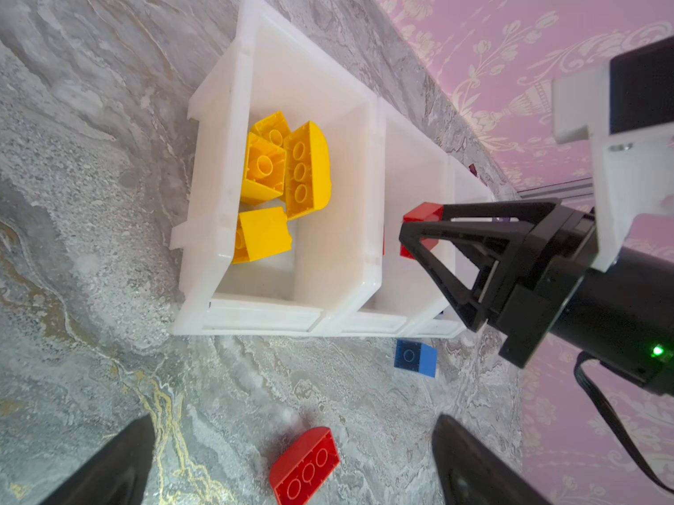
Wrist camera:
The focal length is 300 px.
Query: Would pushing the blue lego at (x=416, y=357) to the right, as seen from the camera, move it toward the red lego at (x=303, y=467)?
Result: no
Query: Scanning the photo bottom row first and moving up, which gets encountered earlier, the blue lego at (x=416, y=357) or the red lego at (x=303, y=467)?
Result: the red lego
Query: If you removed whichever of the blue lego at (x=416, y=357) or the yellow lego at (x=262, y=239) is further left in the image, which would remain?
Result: the blue lego
